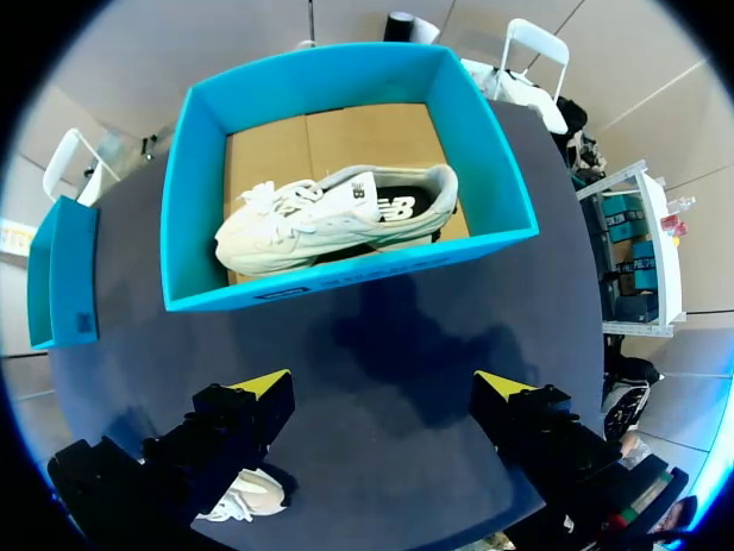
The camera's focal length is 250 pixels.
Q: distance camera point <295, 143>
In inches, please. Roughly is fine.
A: 13 inches.
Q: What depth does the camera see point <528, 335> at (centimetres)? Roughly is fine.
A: 34 centimetres.
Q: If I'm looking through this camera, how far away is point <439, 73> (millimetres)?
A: 282 millimetres.
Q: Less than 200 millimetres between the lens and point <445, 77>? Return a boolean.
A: False
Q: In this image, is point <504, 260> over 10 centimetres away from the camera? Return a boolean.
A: True
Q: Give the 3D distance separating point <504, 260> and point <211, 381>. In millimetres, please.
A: 490 millimetres.
